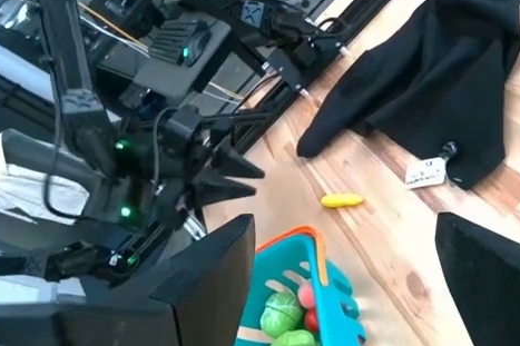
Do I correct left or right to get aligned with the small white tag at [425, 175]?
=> right
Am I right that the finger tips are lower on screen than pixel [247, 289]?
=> no
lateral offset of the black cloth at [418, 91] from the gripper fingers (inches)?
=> 4.7 inches to the right
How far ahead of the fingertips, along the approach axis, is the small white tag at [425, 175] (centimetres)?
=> 30.0 centimetres
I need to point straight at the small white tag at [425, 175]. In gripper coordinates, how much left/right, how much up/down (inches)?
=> 4.7 inches to the right, 4.1 inches down
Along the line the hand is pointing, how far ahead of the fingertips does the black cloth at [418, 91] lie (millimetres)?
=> 367 millimetres
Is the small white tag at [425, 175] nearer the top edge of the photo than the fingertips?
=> yes
